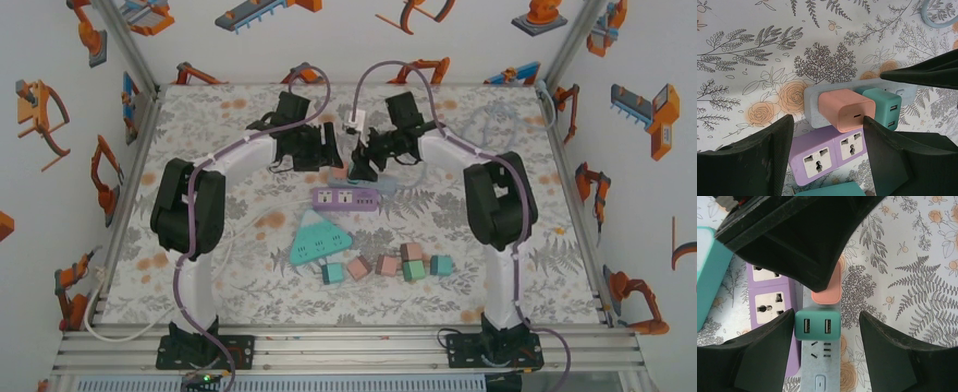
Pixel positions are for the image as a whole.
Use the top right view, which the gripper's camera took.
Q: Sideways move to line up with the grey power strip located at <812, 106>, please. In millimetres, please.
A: left 16
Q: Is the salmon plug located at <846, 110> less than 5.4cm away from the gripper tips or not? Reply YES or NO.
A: YES
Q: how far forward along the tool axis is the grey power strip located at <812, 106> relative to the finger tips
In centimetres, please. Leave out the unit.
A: 2.2
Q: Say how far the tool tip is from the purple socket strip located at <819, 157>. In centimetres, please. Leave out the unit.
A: 6.7
